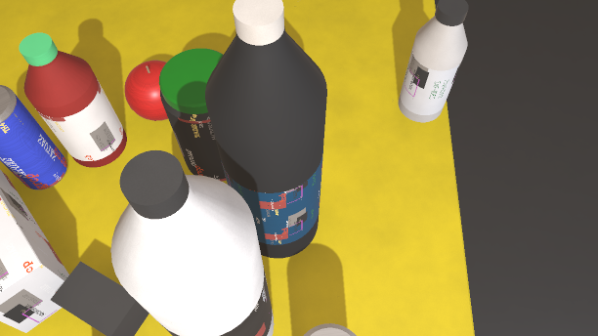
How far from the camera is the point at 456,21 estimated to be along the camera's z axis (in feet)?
1.65

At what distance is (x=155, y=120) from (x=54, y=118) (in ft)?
0.42

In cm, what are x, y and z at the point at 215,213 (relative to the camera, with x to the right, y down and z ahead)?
(-4.6, 2.5, 28.0)

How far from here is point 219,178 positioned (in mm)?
580

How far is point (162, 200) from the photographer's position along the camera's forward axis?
0.24m

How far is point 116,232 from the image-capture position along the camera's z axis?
0.30 metres

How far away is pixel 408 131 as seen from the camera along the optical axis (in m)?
0.63

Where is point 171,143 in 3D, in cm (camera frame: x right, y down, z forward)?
(-15.5, -3.0, 62.1)

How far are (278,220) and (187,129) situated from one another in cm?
12.9

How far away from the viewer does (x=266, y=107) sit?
13.08 inches

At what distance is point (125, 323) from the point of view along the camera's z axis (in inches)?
18.86

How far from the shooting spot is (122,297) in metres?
0.48

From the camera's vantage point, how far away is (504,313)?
54.83 inches

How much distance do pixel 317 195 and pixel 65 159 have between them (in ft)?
1.06

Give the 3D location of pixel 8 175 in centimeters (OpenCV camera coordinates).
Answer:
(-34.3, 0.9, 60.0)
